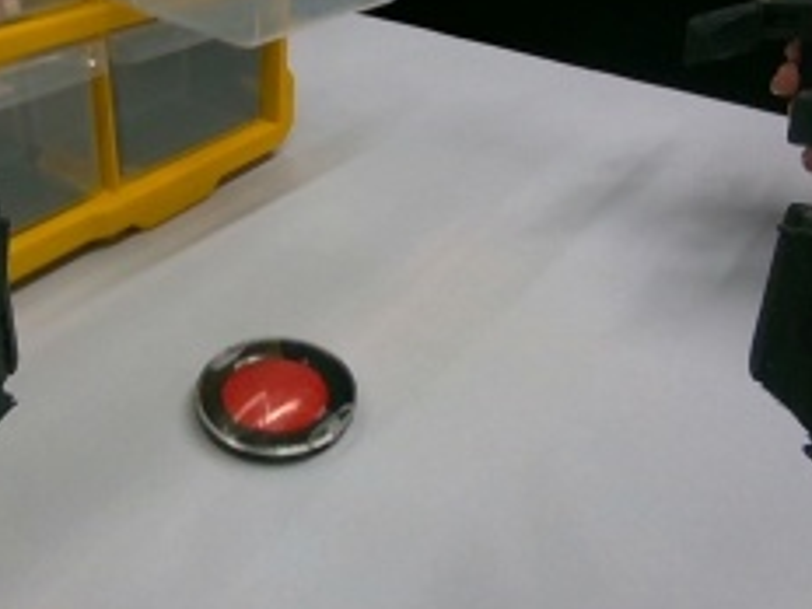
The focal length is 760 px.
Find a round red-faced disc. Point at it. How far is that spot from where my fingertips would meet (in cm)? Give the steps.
Where the fingertips would meet: pixel (376, 250), depth ~ 11.4 cm
Round red-faced disc: pixel (278, 386), depth ~ 29.5 cm
Ahead = object depth - fingertip depth = 29.5 - 11.4 = 18.1 cm
Right of the fingertips ~ -2.3 cm
Down from the fingertips ~ 6.5 cm
Distance = sqrt(ahead**2 + right**2 + down**2) = sqrt(18.1**2 + (-2.3)**2 + 6.5**2) = 19.4 cm
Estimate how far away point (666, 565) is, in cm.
24.3
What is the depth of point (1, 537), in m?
0.24
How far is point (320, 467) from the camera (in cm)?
27.2
